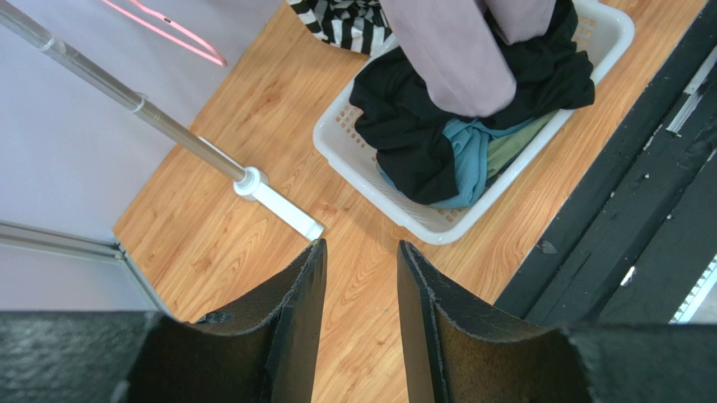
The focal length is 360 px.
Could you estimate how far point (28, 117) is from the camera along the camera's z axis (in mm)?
587

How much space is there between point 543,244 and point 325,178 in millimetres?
347

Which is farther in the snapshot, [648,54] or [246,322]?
[648,54]

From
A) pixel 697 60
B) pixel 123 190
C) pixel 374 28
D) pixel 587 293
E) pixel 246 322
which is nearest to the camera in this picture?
pixel 246 322

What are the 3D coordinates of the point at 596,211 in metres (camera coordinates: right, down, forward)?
(0.297, 0.008, 0.460)

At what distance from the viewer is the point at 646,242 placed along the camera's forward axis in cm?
42.1

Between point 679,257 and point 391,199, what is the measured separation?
33.0 cm

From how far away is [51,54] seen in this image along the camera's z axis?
14.02 inches

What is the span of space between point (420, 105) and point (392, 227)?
195 mm

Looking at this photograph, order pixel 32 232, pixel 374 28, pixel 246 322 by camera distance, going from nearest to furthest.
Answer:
pixel 246 322 → pixel 374 28 → pixel 32 232

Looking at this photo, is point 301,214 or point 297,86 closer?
point 301,214

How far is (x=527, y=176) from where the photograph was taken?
0.498 m

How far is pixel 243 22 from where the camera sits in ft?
2.508

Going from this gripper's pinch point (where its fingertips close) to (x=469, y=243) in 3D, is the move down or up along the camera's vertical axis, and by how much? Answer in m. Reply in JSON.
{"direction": "down", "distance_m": 0.034}

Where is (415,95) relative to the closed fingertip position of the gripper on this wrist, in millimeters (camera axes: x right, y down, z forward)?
(62, -150, 284)

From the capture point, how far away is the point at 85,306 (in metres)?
0.617

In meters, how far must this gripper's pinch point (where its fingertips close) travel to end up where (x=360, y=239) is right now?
0.413

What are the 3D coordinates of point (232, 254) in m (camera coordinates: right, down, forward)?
(-0.232, 0.088, 0.644)

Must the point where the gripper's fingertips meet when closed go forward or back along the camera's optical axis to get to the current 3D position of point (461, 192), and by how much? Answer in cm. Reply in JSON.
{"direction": "forward", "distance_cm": 27.3}

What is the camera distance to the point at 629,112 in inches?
18.86

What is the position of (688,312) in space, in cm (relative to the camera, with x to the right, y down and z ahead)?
(35.0, 11.6, 38.7)

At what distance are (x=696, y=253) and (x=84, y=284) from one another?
36.50 inches

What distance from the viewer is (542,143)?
400mm

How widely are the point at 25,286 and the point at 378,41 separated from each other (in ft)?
2.292

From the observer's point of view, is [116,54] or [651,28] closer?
[651,28]

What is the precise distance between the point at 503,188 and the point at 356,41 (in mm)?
385

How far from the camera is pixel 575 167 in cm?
47.9
